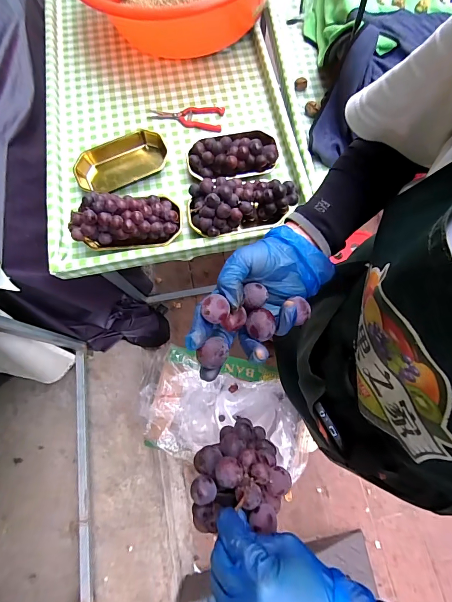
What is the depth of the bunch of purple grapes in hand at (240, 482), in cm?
35.2
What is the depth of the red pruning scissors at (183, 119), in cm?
90.0
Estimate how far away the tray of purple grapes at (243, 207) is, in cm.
75.8
